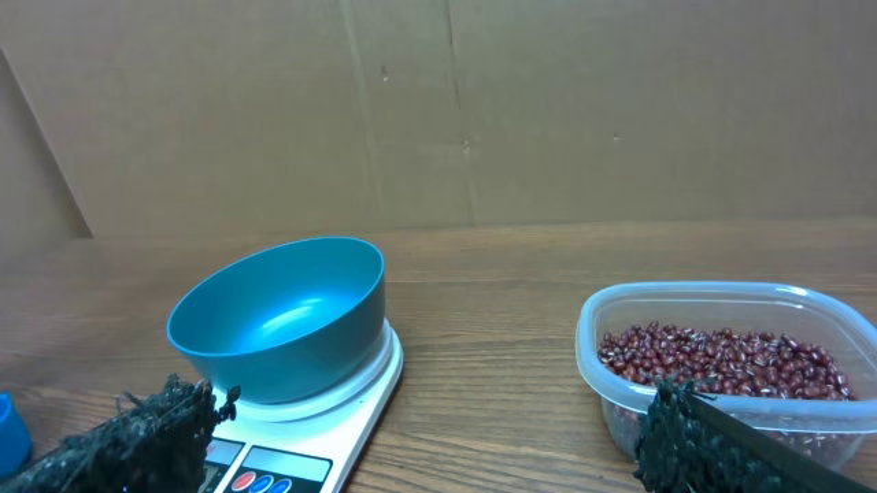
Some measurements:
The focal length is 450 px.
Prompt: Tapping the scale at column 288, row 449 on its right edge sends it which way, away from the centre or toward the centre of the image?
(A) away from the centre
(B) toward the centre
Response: A

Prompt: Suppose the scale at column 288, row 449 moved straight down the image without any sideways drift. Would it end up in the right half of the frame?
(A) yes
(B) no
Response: B

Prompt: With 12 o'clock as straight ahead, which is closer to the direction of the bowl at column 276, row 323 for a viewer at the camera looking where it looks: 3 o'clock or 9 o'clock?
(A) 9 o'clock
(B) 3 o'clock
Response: A

